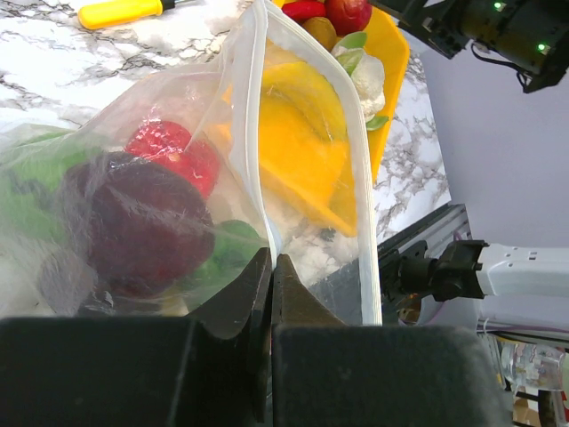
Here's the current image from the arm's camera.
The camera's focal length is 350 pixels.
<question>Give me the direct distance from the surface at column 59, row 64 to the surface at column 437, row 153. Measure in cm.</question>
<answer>71.2 cm</answer>
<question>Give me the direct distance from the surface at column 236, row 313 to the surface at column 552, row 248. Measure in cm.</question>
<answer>52.9 cm</answer>
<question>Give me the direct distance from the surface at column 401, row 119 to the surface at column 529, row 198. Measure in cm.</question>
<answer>32.2 cm</answer>
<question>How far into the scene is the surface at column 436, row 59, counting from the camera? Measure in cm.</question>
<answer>75.3 cm</answer>
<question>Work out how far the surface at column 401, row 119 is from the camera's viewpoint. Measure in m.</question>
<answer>0.679 m</answer>
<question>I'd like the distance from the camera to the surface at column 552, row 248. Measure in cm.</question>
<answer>46.1 cm</answer>
